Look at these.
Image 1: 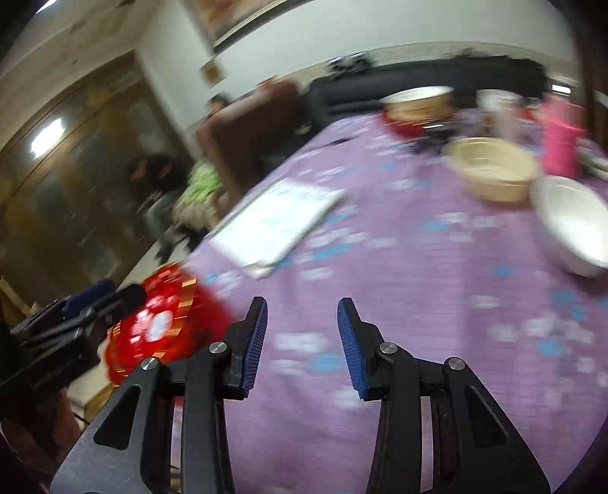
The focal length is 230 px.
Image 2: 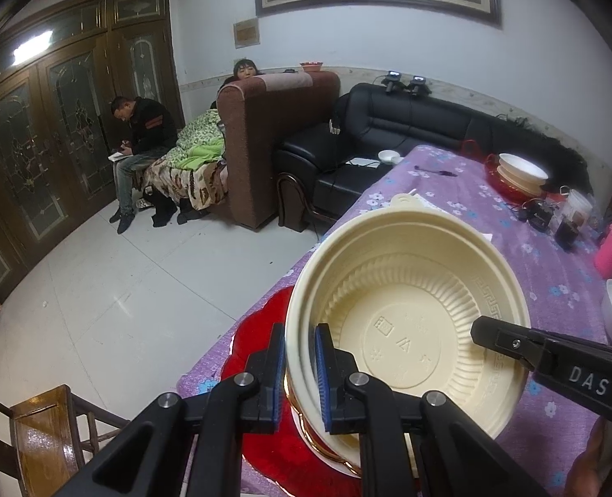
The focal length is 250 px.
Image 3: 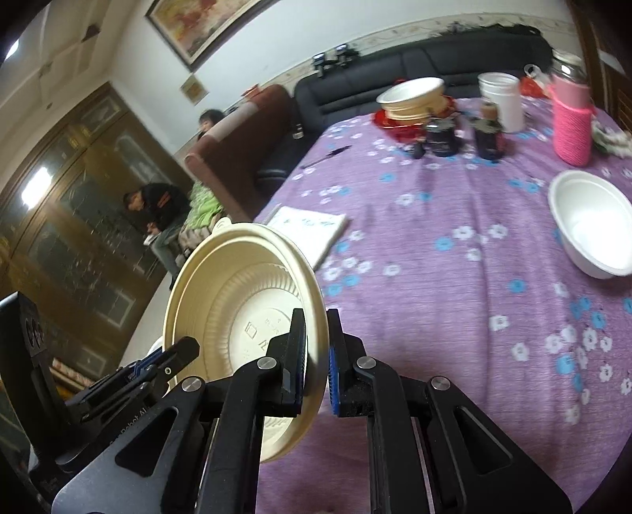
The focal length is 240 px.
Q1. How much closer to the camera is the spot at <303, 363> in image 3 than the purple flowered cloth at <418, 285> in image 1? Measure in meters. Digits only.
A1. 0.13

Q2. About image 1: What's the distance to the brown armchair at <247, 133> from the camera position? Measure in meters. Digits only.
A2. 1.35

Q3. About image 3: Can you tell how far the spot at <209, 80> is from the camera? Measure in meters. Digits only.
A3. 1.68

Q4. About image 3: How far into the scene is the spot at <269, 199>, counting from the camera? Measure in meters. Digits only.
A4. 1.54

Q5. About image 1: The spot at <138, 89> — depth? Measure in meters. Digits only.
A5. 2.04

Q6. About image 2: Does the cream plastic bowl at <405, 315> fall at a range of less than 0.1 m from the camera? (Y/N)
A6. N

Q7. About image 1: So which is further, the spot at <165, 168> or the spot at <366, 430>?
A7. spot at <165, 168>

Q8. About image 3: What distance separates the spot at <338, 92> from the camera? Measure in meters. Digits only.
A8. 1.26

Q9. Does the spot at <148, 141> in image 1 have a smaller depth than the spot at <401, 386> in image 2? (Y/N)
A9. N

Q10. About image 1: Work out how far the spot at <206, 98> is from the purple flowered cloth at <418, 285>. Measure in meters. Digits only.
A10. 2.91

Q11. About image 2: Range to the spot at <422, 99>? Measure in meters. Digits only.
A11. 1.27

